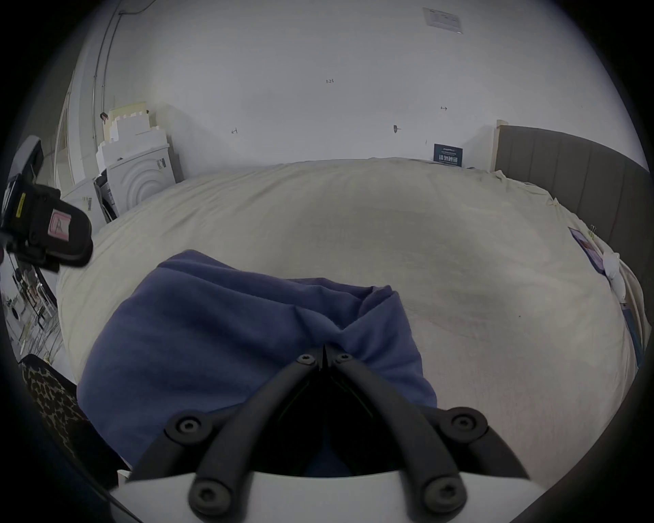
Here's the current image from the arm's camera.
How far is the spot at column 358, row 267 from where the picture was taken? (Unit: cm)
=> About 18.8 centimeters
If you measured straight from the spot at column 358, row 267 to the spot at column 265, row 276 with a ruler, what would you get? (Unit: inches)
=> About 3.6 inches
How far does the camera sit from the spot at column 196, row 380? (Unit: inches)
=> About 3.6 inches
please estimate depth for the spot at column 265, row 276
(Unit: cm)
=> About 13.5 centimeters
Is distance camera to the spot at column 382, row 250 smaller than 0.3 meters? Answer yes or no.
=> Yes
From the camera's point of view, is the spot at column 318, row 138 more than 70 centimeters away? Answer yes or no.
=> Yes
